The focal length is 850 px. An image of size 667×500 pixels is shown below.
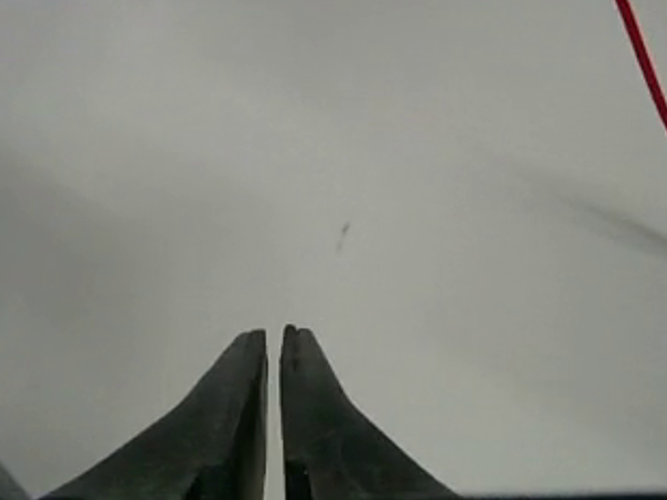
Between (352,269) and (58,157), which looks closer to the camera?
(352,269)

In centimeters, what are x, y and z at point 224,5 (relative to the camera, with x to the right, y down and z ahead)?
(-5.8, -13.0, 44.9)

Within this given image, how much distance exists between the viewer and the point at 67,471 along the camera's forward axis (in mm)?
404

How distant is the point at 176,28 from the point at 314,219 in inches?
6.36

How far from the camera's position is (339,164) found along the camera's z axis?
14.73 inches

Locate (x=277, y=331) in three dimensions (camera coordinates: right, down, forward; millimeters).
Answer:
(-24, 35, 364)

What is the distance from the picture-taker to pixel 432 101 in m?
0.358

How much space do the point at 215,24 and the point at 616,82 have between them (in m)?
0.220

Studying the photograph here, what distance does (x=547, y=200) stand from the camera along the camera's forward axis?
317 millimetres

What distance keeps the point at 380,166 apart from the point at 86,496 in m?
0.294

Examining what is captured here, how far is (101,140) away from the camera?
1.535 feet

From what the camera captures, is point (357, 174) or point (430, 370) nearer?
point (430, 370)

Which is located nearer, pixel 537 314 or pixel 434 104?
pixel 537 314

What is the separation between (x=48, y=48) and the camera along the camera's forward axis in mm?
525

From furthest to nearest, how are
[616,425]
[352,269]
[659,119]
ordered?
1. [352,269]
2. [659,119]
3. [616,425]

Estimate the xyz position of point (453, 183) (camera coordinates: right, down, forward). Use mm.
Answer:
(48, -27, 341)

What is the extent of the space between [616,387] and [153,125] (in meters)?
0.275

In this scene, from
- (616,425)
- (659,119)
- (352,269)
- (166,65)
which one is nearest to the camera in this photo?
(616,425)

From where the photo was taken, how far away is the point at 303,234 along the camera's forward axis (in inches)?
14.69

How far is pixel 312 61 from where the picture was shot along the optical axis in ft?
1.318

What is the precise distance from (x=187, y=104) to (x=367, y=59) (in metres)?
0.107

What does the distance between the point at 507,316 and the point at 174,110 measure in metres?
0.219

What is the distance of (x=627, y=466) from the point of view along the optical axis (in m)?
0.274
